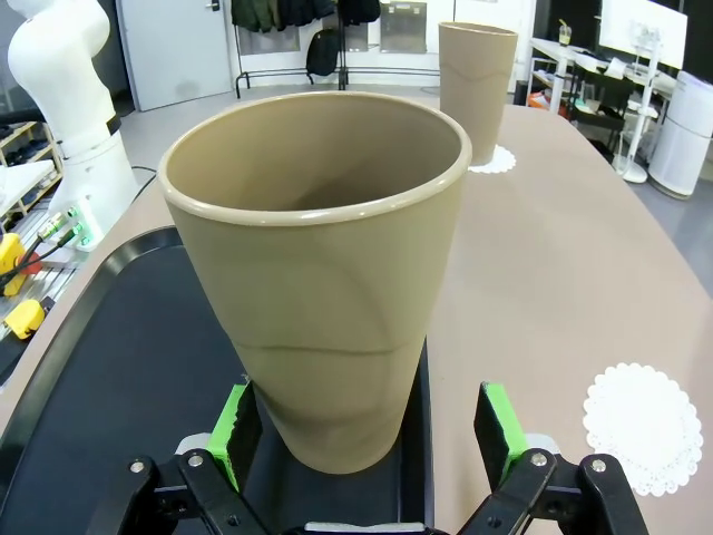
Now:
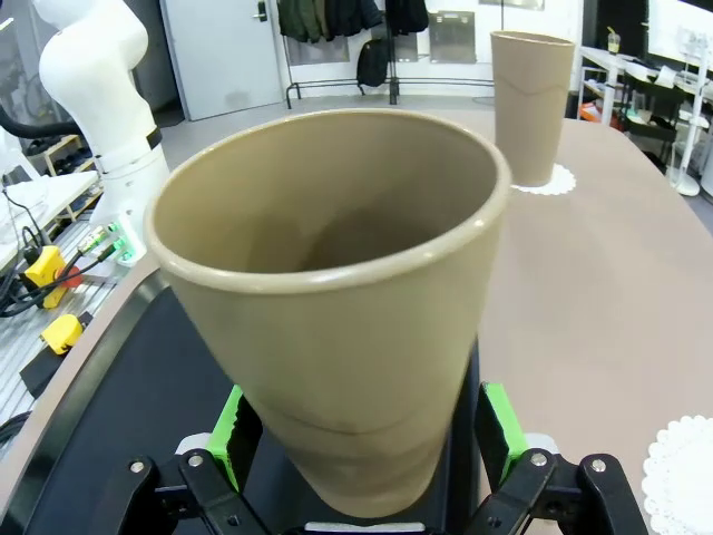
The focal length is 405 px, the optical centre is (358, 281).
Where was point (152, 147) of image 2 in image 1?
[111, 133]
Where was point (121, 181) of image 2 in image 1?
[82, 166]
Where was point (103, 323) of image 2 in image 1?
[69, 301]
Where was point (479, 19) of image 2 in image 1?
[431, 10]
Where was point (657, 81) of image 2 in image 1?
[607, 73]
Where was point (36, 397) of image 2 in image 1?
[1, 384]
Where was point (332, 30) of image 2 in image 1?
[284, 20]
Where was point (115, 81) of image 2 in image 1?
[80, 69]
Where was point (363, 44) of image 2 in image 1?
[314, 33]
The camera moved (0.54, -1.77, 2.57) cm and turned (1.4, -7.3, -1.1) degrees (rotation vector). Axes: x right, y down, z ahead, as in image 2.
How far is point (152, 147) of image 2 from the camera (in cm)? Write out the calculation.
In image 1: (111, 133)
Lens distortion: too large to triangulate
Depth by eye ≈ 52.9 cm
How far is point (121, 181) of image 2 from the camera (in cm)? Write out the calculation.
In image 1: (82, 166)
Lens distortion: too large to triangulate
Depth by eye ≈ 51.8 cm
